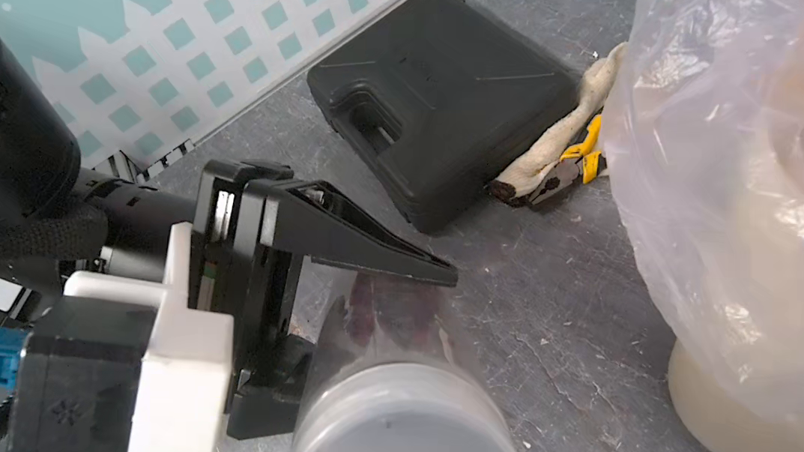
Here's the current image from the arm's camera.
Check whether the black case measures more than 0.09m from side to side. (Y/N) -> Y
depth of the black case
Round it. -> Around 0.49m
